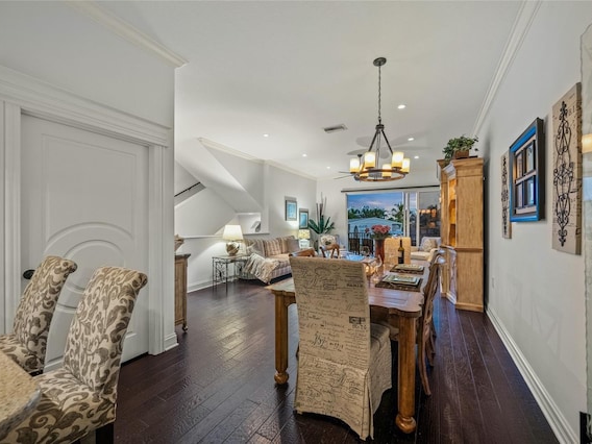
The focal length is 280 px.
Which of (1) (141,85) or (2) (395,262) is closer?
(1) (141,85)

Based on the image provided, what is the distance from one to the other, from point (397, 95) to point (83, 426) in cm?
382

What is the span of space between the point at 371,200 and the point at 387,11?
6793 mm

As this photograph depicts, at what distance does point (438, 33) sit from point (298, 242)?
615cm

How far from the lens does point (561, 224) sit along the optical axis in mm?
1494

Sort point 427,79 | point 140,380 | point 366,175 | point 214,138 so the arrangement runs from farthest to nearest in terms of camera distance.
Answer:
point 214,138
point 366,175
point 427,79
point 140,380

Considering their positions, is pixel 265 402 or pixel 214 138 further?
pixel 214 138

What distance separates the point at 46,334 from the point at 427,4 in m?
3.15

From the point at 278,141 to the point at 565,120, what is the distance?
433 centimetres

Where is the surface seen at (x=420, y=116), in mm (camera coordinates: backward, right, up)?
(-3959, 1809, 1525)

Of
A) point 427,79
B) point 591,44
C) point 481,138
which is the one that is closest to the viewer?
point 591,44

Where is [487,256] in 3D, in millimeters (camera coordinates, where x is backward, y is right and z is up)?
(-3615, 2558, -466)

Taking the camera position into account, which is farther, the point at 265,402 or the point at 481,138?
the point at 481,138

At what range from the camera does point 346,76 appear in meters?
2.96

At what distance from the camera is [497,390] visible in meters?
1.95

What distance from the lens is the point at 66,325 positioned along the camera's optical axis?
219cm

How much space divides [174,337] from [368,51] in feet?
10.7

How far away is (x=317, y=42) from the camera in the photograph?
2.42 m

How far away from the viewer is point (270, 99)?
3565 millimetres

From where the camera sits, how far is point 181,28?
2.34 meters

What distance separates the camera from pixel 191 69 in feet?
9.60

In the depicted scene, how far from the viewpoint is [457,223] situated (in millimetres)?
3770

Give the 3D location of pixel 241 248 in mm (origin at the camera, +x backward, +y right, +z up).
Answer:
(-6250, -1189, -591)
